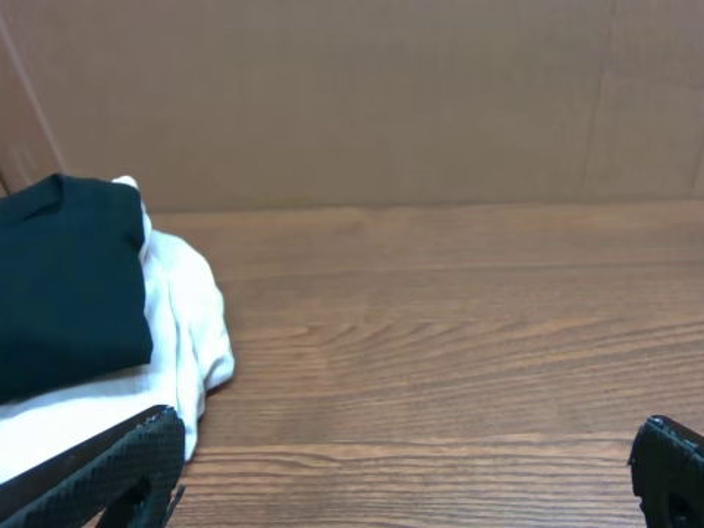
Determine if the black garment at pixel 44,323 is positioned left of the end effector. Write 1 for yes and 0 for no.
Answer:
1
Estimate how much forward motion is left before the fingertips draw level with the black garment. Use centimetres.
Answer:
13.7 centimetres.
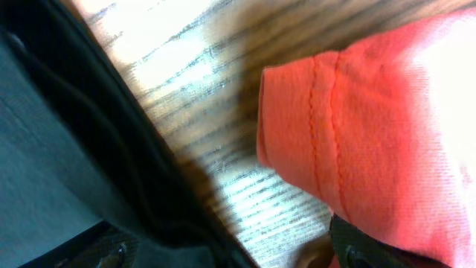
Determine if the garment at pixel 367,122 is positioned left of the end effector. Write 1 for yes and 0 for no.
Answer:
0
